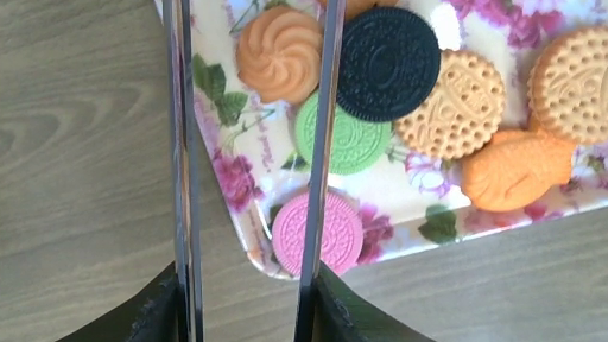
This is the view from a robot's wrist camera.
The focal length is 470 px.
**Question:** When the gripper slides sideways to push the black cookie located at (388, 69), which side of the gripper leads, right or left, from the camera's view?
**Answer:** Right.

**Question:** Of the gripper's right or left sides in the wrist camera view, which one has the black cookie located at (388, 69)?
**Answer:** Right.

